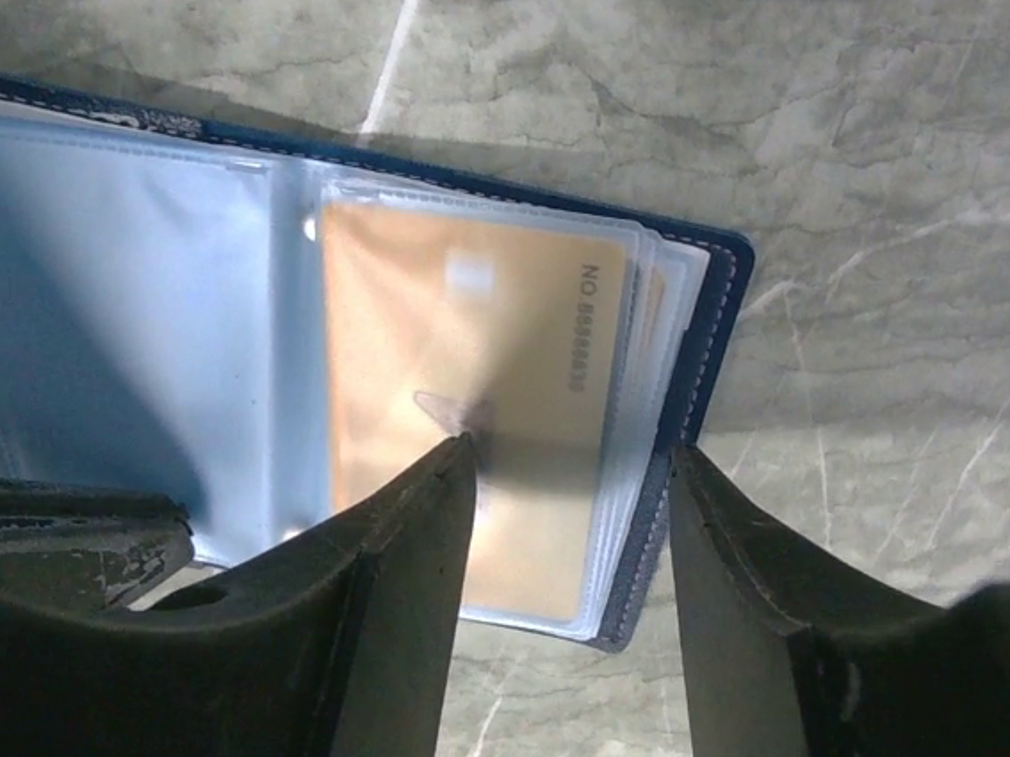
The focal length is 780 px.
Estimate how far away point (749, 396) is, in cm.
16.2
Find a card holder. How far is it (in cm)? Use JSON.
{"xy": [182, 332], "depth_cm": 14.5}
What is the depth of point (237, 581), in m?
0.080
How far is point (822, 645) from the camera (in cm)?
4.8
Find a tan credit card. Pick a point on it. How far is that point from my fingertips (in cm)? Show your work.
Where the fingertips would meet: pixel (568, 457), depth ≈ 14.9 cm
Tan credit card: pixel (471, 301), depth ≈ 14.3 cm
Ahead = object depth - fingertip depth = 14.3 - 14.9 = -0.6 cm
Right of the fingertips ≈ -1.8 cm
Down from the fingertips ≈ -2.9 cm
Straight-line distance = √(ahead² + right² + down²) = √((-0.6)² + (-1.8)² + (-2.9)²) = 3.5 cm
